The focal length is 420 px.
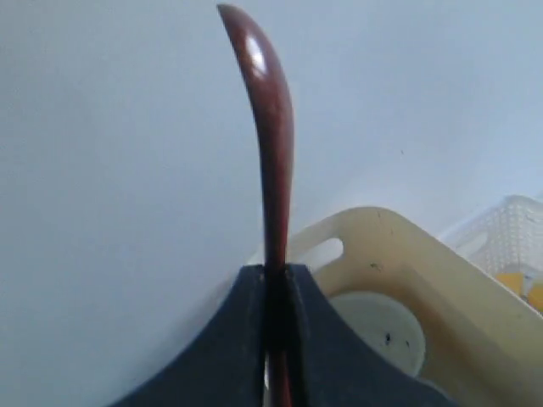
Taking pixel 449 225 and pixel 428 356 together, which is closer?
pixel 428 356

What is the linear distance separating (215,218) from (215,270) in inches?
2.38

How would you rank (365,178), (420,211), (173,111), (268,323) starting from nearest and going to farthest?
(268,323)
(173,111)
(365,178)
(420,211)

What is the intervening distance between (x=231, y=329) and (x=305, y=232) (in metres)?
0.37

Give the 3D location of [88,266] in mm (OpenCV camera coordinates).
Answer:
(-160, 73, 372)

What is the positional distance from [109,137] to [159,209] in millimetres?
79

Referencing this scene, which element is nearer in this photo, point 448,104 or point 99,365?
point 99,365

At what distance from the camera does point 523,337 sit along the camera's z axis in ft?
0.91

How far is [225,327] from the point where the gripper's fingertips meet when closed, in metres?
0.04

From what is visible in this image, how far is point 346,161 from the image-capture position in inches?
17.49

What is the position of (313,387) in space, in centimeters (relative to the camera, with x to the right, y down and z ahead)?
(0.7, 3.0, 6.3)

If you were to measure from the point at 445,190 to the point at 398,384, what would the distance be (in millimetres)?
498

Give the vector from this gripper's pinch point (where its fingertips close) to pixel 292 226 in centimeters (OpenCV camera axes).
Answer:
(2.3, 1.3, 32.3)

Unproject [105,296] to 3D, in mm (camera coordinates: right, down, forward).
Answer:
(-152, 104, 390)

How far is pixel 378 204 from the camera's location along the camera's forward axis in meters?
0.49

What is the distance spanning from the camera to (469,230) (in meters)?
0.47

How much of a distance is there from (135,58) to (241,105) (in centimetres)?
9.5

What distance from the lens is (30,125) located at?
0.31 m

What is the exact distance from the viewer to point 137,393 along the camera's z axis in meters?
0.06

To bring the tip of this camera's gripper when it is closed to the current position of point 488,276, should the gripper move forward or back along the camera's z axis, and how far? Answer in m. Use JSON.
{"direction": "forward", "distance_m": 0.180}

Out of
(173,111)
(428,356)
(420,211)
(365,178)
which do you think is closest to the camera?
(173,111)

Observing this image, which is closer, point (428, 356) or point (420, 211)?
point (428, 356)

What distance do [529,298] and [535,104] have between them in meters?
0.25

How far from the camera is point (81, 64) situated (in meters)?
0.31

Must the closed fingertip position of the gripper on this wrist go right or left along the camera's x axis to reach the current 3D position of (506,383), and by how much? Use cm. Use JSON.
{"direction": "right", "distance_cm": 17.6}

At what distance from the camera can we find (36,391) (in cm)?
39.8

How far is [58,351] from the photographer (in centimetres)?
39.2
